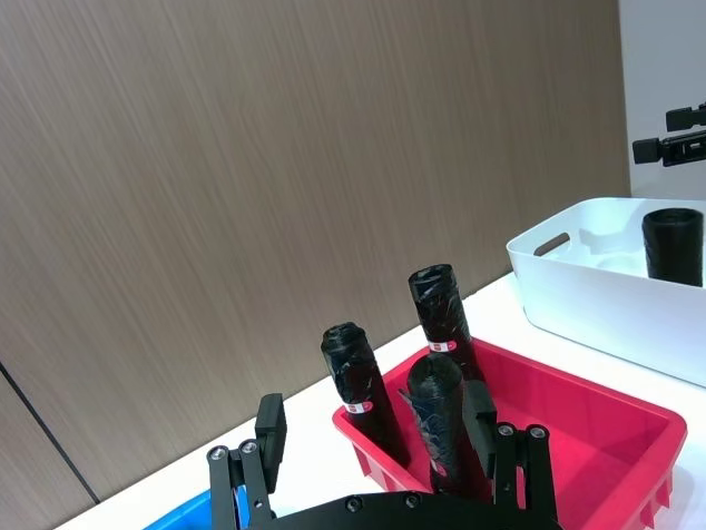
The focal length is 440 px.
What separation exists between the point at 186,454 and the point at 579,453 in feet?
1.482

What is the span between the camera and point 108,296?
48.3cm

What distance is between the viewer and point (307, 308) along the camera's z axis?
0.593m

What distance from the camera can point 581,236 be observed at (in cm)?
63.1

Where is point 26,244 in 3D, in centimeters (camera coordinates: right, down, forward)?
(-33.0, -2.1, 44.1)

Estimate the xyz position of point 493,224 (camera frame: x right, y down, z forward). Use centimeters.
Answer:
(22.9, -6.6, 71.0)

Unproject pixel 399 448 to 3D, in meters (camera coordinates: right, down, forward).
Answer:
(0.044, 0.176, 0.422)

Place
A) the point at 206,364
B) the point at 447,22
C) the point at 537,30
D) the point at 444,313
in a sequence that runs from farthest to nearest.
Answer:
1. the point at 537,30
2. the point at 447,22
3. the point at 206,364
4. the point at 444,313

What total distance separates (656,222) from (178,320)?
1.733ft

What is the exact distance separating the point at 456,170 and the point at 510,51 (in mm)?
201

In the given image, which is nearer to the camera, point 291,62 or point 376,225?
point 291,62

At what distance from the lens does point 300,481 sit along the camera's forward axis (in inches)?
18.34

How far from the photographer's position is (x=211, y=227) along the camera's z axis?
1.697 ft

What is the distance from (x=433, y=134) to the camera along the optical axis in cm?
62.5

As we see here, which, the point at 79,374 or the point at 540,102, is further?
the point at 540,102

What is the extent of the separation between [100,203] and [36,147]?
76 mm

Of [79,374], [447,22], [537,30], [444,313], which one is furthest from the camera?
[537,30]

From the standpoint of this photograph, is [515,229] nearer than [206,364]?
No

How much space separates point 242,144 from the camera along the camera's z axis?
1.688 feet

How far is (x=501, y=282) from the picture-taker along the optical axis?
2.386 feet

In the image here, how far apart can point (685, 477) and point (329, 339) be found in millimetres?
308

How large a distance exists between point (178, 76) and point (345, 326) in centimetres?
32.8

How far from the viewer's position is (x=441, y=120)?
2.053ft
